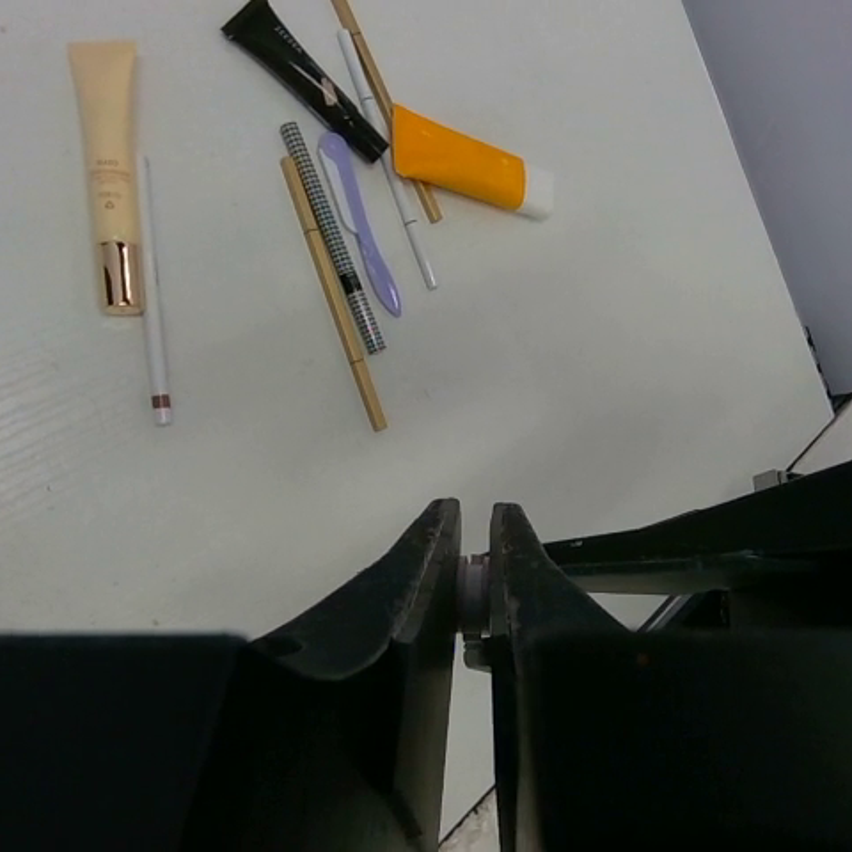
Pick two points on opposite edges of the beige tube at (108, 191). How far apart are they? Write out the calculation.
Physical size ≈ 12.4 cm
Endpoints: (101, 43), (115, 313)
Size in the image = √((115 − 101)² + (313 − 43)²) = 270 px
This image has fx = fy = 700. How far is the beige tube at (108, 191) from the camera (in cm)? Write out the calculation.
Depth = focal length × physical size ÷ size in the image = 700 × 12.4 ÷ 270 = 32.1 cm
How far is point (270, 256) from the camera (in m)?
0.357
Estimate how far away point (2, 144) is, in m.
0.292
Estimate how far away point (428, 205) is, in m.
0.412
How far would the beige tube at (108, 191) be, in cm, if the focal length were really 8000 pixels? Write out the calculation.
Depth = focal length × physical size ÷ size in the image = 8000 × 12.4 ÷ 270 = 367.4 cm
